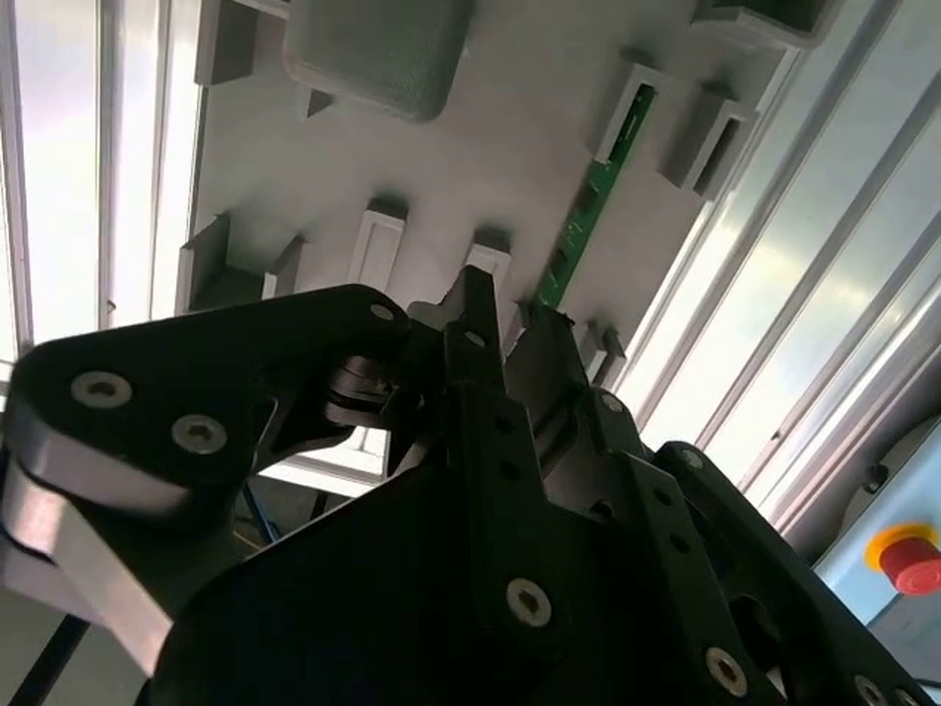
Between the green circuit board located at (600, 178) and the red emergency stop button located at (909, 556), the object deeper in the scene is the red emergency stop button.
